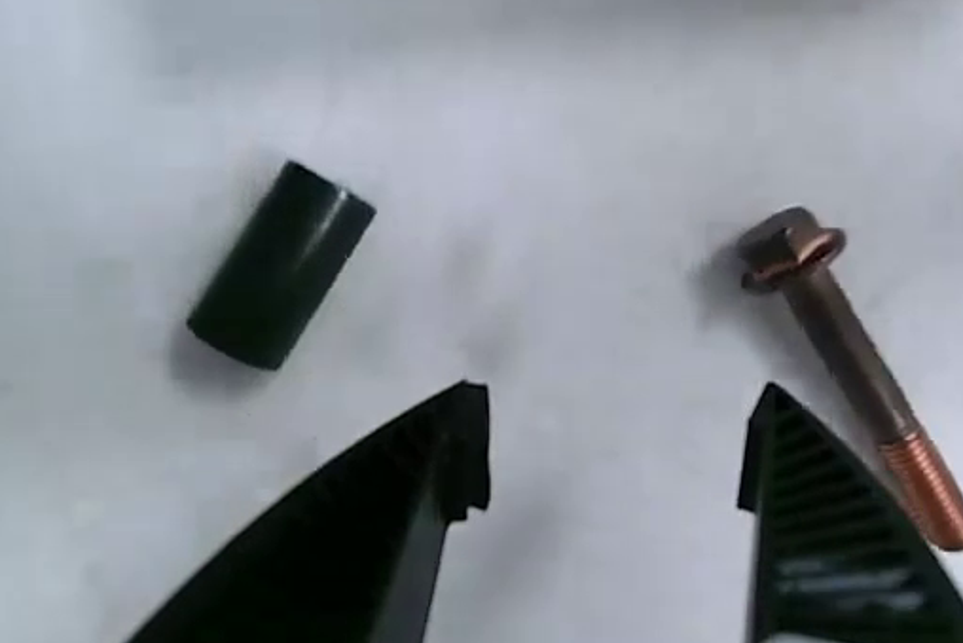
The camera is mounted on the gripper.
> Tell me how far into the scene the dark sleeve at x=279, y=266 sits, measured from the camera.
5.8 inches
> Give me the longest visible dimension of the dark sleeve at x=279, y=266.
1.4 inches
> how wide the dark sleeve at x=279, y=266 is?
0.7 inches
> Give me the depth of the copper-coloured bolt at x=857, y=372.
6.5 inches
